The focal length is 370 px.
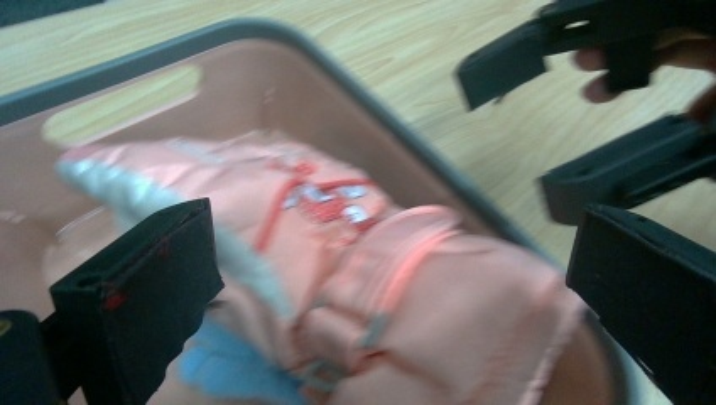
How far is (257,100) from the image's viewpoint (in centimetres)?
25.4

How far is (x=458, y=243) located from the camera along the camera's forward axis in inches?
5.10

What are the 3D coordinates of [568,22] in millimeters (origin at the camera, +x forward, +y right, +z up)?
(151, 87, 75)

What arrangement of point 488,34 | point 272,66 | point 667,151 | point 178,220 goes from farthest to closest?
point 488,34
point 272,66
point 667,151
point 178,220

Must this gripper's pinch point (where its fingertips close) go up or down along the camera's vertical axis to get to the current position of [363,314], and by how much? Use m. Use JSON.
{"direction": "down", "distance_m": 0.027}

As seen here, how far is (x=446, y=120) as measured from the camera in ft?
1.051

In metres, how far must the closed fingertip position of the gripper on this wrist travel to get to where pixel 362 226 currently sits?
0.035

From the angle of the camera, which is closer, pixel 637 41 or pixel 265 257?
pixel 265 257

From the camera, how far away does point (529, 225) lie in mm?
277

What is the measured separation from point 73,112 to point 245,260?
0.796ft

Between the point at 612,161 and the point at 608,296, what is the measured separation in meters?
0.043

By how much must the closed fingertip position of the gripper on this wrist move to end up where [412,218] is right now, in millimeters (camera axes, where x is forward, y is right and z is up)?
(16, 10, 2)

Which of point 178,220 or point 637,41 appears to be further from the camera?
point 637,41

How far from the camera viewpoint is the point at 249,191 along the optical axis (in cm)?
12.6

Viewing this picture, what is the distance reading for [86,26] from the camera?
1.021 feet

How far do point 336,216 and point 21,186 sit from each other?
168mm

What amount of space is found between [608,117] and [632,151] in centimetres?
31.5

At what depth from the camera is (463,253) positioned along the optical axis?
12.6 cm

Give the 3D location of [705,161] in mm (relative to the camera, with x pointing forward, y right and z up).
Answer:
(100, 95, 12)

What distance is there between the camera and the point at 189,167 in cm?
14.0

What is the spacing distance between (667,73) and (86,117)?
573mm

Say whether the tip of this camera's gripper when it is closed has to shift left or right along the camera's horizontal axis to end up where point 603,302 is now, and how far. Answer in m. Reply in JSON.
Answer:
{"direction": "right", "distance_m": 0.044}

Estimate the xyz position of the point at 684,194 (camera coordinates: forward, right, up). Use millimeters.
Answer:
(321, 288, 7)

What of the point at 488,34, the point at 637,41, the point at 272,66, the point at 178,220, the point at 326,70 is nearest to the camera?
the point at 178,220

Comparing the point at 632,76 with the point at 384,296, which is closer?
the point at 384,296

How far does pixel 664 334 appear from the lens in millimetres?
67
